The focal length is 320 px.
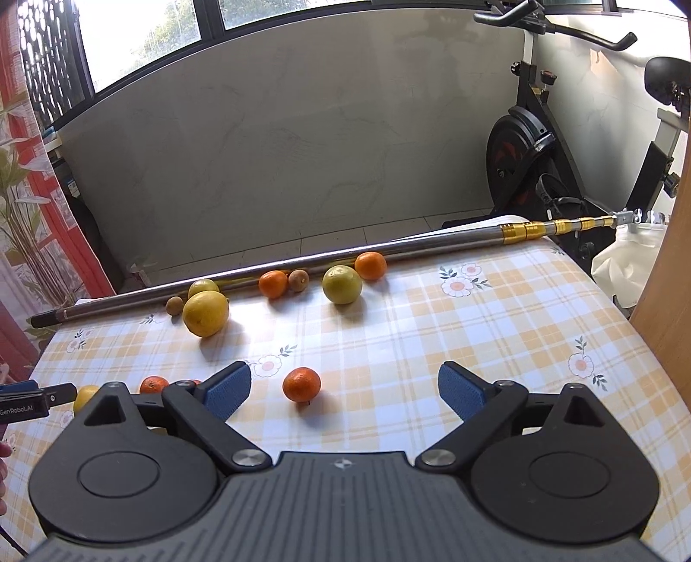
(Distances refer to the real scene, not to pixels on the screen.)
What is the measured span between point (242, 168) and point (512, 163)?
1108 millimetres

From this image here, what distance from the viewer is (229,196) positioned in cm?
138.4

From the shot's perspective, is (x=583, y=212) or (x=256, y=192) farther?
(x=256, y=192)

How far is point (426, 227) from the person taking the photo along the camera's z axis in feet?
4.680

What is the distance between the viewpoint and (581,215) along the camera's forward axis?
614 millimetres

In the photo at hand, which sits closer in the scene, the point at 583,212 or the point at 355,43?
the point at 583,212

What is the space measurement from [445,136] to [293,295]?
3.875 ft

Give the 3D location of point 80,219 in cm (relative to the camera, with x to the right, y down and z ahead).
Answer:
(-130.4, -32.7, 118.7)

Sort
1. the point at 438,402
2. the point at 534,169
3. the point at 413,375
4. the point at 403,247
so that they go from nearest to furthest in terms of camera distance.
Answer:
the point at 438,402, the point at 413,375, the point at 403,247, the point at 534,169

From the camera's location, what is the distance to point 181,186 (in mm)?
1326

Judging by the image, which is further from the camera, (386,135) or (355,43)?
(386,135)

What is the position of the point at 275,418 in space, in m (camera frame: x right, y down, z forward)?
(-0.064, 0.125, 0.283)

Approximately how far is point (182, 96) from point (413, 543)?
1.508m

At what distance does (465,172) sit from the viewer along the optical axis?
4.456 ft

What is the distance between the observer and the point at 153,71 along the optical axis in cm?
98.4

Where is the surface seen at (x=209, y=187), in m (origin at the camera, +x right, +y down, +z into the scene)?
(-0.613, -0.449, 1.347)

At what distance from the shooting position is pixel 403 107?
1180 mm

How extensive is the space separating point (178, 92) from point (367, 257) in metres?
1.259

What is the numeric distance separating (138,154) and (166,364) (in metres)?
1.325

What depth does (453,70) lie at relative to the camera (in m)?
1.072

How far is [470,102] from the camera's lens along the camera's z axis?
1.156m

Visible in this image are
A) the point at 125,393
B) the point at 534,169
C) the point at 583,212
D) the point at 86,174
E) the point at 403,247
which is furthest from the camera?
the point at 86,174

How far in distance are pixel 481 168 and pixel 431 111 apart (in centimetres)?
36.8
